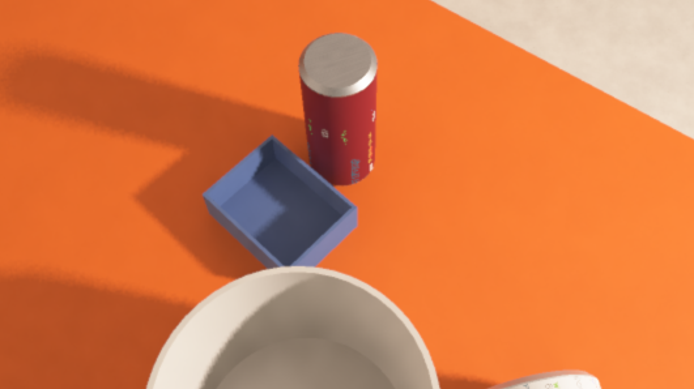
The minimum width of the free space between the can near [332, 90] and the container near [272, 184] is 0.8cm.
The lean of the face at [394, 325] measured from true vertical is 3 degrees.
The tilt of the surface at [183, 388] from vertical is 5 degrees.
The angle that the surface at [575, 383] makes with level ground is 27 degrees.
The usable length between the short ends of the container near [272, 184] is 8.6cm.
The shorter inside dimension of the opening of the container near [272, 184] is 6.6cm.
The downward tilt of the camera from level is 63 degrees.
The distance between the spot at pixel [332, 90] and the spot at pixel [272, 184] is 14.0cm.
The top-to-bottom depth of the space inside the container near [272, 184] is 3.0cm.
